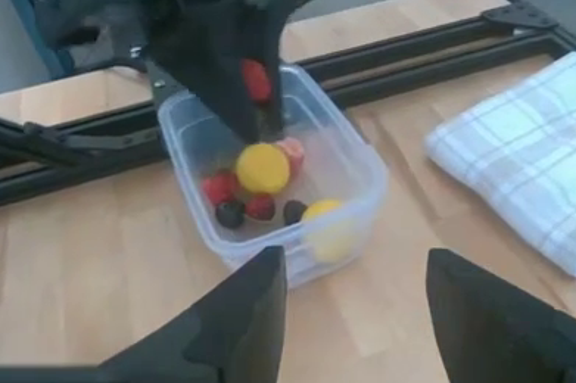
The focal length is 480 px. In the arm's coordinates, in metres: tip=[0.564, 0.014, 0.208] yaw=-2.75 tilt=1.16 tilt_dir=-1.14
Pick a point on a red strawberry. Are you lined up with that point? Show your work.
Red strawberry: at (221, 184)
Where the gripper would land if lowered vertically: below the picture
Gap right in the picture ≈ -0.109 m
Gap up in the picture ≈ 0.221 m
Picture right, in the arm's axes = (cos(yaw), sin(yaw)) = (cos(-2.75), sin(-2.75)) = (-0.924, -0.382)
Picture up, in the arm's axes = (-sin(yaw), cos(yaw)) = (0.382, -0.924)
Move = gap right * picture right + gap up * picture up = -0.109 * (-0.924, -0.382) + 0.221 * (0.382, -0.924) = (0.185, -0.163) m
New position = tip + move = (0.564, 0.014) + (0.185, -0.163) = (0.749, -0.149) m
Distance to move = sqrt(0.185^2 + (-0.163)^2) = 0.247 m
Lined up (within 0.02 m)? 0.247 >= 0.02, so no
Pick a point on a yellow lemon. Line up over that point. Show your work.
Yellow lemon: at (261, 161)
Where the gripper would land if lowered vertically: below the picture
Gap right in the picture ≈ -0.075 m
Gap up in the picture ≈ 0.233 m
Picture right, in the arm's axes = (cos(yaw), sin(yaw)) = (cos(-2.75), sin(-2.75)) = (-0.924, -0.382)
Picture up, in the arm's axes = (-sin(yaw), cos(yaw)) = (0.382, -0.924)
Move = gap right * picture right + gap up * picture up = -0.075 * (-0.924, -0.382) + 0.233 * (0.382, -0.924) = (0.158, -0.187) m
New position = tip + move = (0.564, 0.014) + (0.158, -0.187) = (0.722, -0.173) m
Distance to move = sqrt(0.158^2 + (-0.187)^2) = 0.245 m
Lined up already (within 0.02 m)? 0.245 >= 0.02, so no
